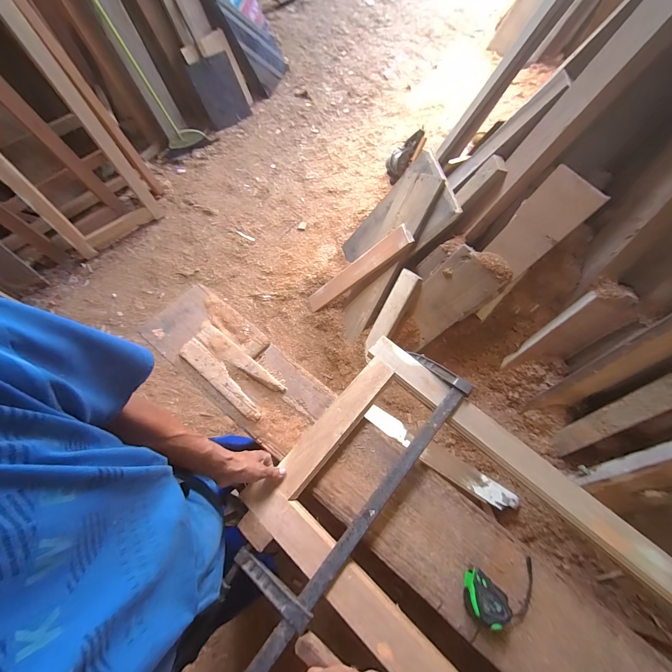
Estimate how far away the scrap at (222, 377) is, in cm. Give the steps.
Edge pixels: (184, 344), (260, 417)
Real size ≈ 25.3 cm
Size in the image = √((260 − 184)² + (417 − 344)²) = 105 px
Focal length ≈ 290 px
Distance = focal length × real size / size in the image = 290 × 25.3 / 105 = 69.9 cm
